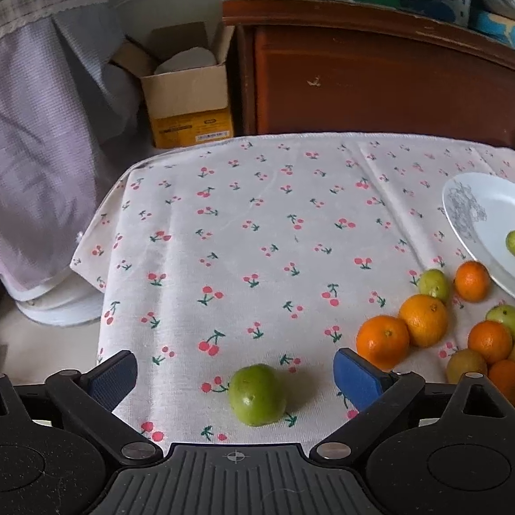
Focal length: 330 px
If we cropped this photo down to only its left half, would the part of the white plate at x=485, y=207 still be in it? No.
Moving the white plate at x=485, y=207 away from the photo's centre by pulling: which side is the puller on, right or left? Right.
